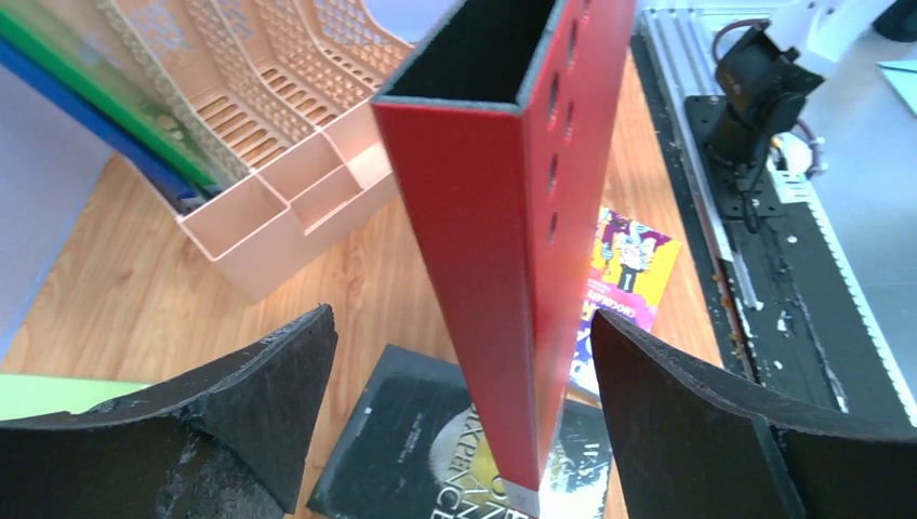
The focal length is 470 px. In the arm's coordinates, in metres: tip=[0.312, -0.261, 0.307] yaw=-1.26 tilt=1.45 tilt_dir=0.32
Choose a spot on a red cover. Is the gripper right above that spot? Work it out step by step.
Red cover: at (545, 72)
Where the gripper would land: (462, 318)
Gap right in the picture ~ 0.017 m
Gap up in the picture ~ -0.012 m (measured in the arm's xy plane; from this camera angle, the point appears above the landing spot)
Picture right, in the arm's axes = (cos(yaw), sin(yaw)) = (cos(-1.26), sin(-1.26)) = (0.306, -0.952)
Picture up, in the arm's axes = (-sin(yaw), cos(yaw)) = (0.952, 0.306)
Move = gap right * picture right + gap up * picture up = 0.017 * (0.306, -0.952) + (-0.012) * (0.952, 0.306) = (-0.006, -0.020) m
Goal = tip + move = (0.312, -0.261) + (-0.006, -0.020) = (0.306, -0.281) m
Distance to move = sqrt((-0.006)**2 + (-0.020)**2) = 0.021 m
Lined up (within 0.02 m)? 0.021 >= 0.02, so no
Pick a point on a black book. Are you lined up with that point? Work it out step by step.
Black book: at (409, 469)
Where the gripper would land: (462, 318)
Gap right in the picture ~ -0.061 m
Gap up in the picture ~ -0.008 m
Picture right, in the arm's axes = (cos(yaw), sin(yaw)) = (cos(-1.26), sin(-1.26)) = (0.306, -0.952)
Picture up, in the arm's axes = (-sin(yaw), cos(yaw)) = (0.952, 0.306)
Move = gap right * picture right + gap up * picture up = -0.061 * (0.306, -0.952) + (-0.008) * (0.952, 0.306) = (-0.026, 0.056) m
Goal = tip + move = (0.312, -0.261) + (-0.026, 0.056) = (0.286, -0.205) m
Distance to move = sqrt((-0.026)**2 + 0.056**2) = 0.062 m
Lined up (within 0.02 m)? 0.062 >= 0.02, so no
